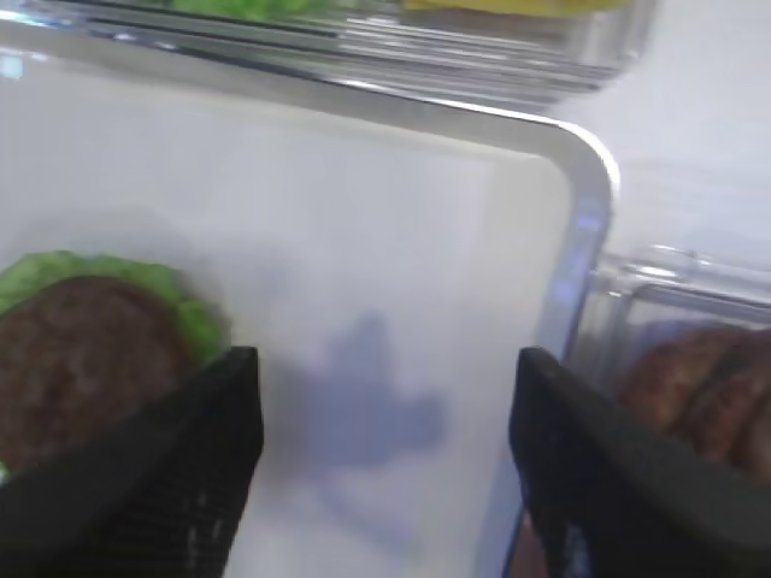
Q: sideways move needed to align with the brown patty at pixel (92, 348), in cm?
A: Left: 11.4 cm
Q: Along the approach axis only, how far from the fingertips to the brown patty at pixel (92, 348), in cm?
A: Around 9.9 cm
